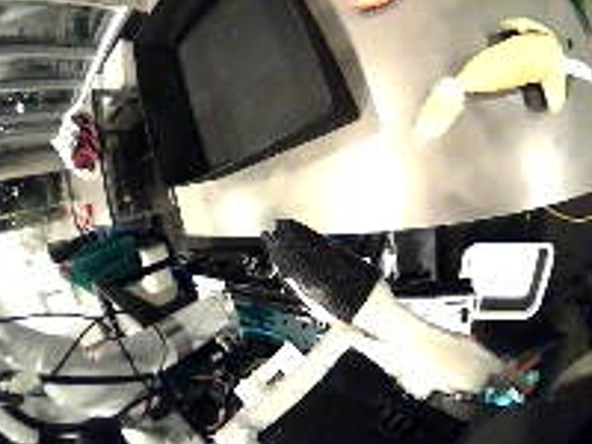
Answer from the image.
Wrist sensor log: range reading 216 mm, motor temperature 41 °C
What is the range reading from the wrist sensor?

216 mm

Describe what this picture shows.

A brightly lit, blurry view looks down on a shiny table holding a black tray and a yellow object, with pale robot parts and a clutter of cables beside it.

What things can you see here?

There is a black tray, a yellow object with a pale tip, a shiny table, robot parts, cables and a white frame-like object.

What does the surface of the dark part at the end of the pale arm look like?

Black and finely textured

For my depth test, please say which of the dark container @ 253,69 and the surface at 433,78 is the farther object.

The dark container @ 253,69.

